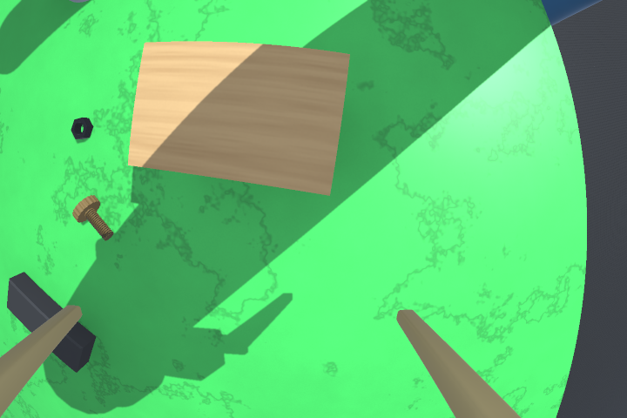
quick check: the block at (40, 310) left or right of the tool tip Going by the photo, left.
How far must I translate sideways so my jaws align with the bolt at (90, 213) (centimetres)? Roughly 9.6 cm left.
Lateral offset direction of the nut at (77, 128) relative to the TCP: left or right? Left for the nut at (77, 128).
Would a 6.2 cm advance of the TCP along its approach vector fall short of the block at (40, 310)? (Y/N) Y
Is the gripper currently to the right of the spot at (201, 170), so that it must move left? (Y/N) Y
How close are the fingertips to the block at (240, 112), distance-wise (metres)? About 0.065 m straight-line.
